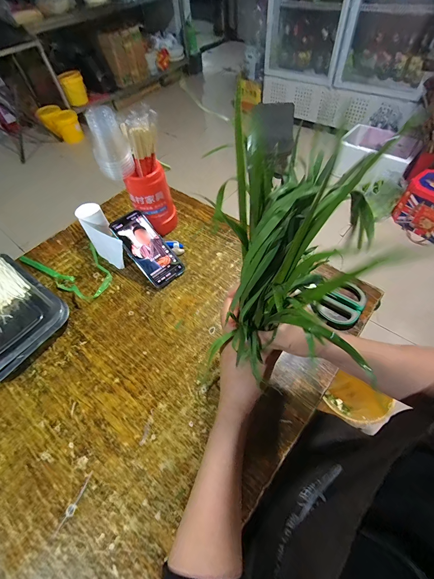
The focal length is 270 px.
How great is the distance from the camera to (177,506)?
13.98 inches

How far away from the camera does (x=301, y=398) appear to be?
0.42 meters

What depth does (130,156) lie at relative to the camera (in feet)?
1.72

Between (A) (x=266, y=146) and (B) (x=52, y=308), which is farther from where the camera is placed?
(A) (x=266, y=146)

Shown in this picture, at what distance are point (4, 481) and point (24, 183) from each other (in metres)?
2.31

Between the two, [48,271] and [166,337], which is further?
[48,271]

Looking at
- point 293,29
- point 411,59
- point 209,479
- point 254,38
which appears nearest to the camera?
point 209,479

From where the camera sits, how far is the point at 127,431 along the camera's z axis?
410 mm

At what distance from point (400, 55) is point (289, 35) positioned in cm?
66.2

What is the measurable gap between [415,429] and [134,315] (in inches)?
17.63

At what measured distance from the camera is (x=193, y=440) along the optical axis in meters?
0.40

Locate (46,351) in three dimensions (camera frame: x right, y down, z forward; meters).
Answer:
(-0.311, 0.113, 0.493)

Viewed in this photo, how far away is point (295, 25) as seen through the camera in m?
1.63

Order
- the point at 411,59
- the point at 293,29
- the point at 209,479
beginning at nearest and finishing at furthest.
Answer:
1. the point at 209,479
2. the point at 411,59
3. the point at 293,29

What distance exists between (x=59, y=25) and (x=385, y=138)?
2214 mm

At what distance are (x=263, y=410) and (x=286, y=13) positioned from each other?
87.03 inches

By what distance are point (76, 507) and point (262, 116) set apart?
206.0 cm

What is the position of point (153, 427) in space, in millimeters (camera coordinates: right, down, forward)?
(-96, 210, 411)

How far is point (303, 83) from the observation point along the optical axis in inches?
70.94

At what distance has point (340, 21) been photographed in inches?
58.66

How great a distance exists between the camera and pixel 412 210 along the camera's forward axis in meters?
1.37

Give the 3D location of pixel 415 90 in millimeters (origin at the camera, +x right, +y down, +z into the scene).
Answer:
(1074, -1076, 1460)

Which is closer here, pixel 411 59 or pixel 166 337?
pixel 166 337
